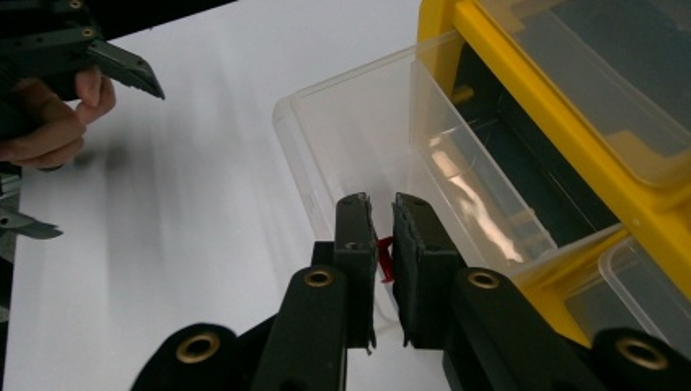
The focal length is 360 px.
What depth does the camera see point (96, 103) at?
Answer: 223 mm.
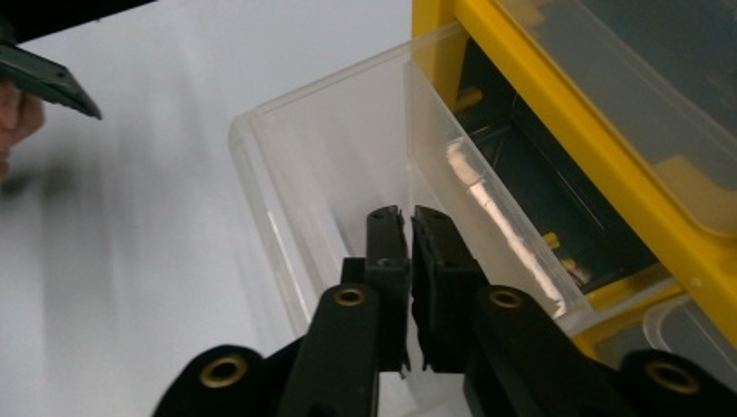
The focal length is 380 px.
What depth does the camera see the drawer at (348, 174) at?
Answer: 245 mm.
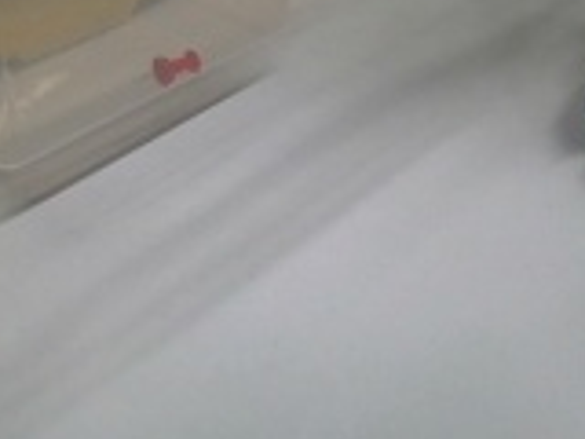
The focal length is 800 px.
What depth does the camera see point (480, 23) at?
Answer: 329 mm.
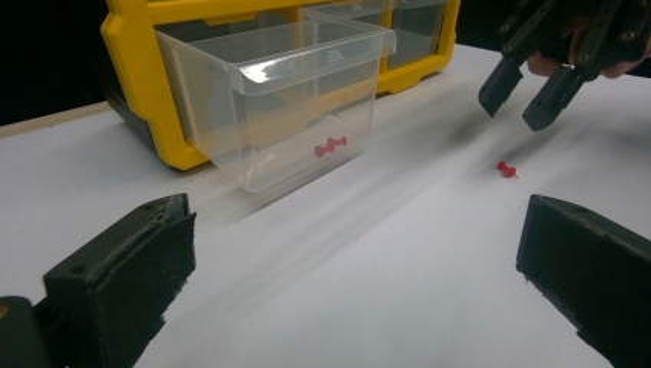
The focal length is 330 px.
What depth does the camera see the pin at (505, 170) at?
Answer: 263 mm.
